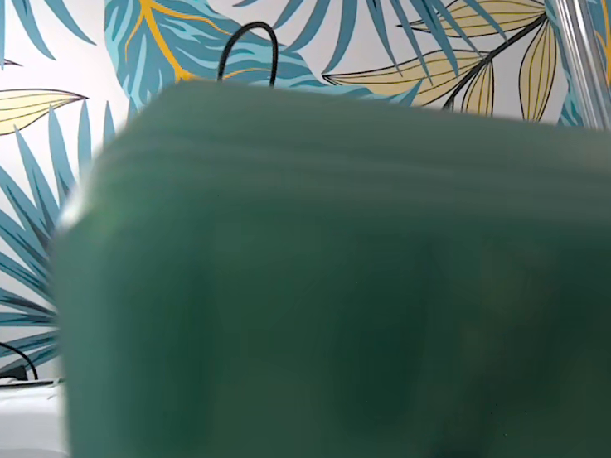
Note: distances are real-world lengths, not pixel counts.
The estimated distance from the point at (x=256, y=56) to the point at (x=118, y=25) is 0.181 m.
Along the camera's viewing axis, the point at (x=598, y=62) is 0.761 m out.
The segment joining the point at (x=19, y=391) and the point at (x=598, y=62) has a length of 0.784 m.
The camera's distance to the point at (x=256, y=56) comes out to 0.782 m.
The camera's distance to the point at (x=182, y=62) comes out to 0.781 m.
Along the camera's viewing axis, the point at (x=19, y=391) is 0.418 m out.
